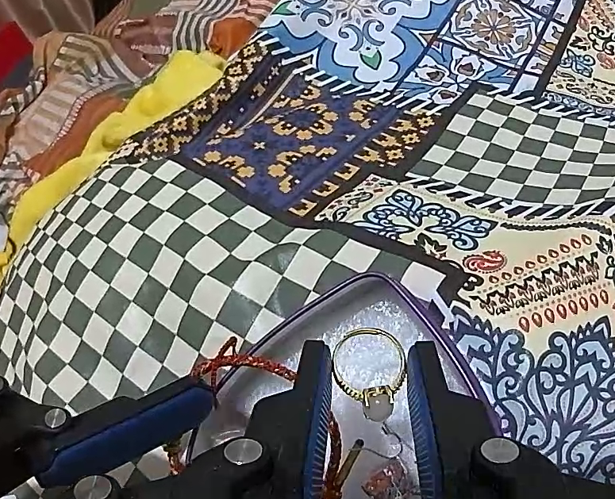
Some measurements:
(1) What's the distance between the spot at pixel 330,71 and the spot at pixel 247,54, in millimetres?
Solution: Looks like 59 millimetres.
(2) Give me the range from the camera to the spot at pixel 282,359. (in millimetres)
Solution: I'd estimate 158 millimetres.
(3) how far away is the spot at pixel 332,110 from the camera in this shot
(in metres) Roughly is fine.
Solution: 0.29 metres, roughly.
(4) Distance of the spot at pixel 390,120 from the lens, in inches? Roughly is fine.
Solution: 11 inches, roughly.
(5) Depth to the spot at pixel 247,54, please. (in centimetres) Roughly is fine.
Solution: The depth is 31 centimetres.
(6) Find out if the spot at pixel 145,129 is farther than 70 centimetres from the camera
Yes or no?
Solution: No.
